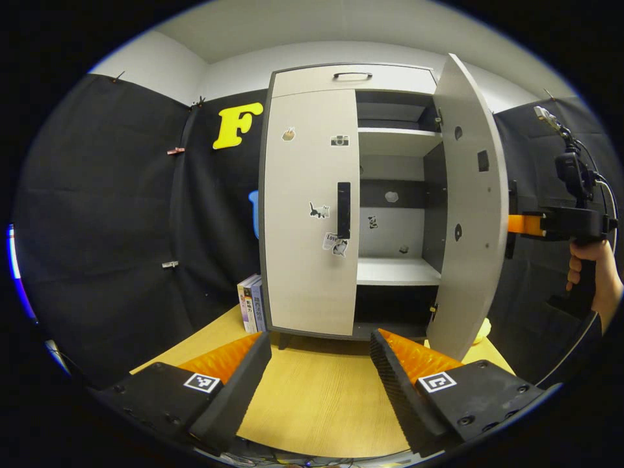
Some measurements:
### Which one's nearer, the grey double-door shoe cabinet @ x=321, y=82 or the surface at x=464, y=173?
Should be the surface at x=464, y=173.

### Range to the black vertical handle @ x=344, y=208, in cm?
46.5cm, roughly.

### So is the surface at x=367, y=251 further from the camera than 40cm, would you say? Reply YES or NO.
YES

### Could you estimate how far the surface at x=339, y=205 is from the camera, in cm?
Estimated at 46.7cm.

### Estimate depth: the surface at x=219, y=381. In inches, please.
That's 2.6in.

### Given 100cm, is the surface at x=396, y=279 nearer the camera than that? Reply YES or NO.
YES

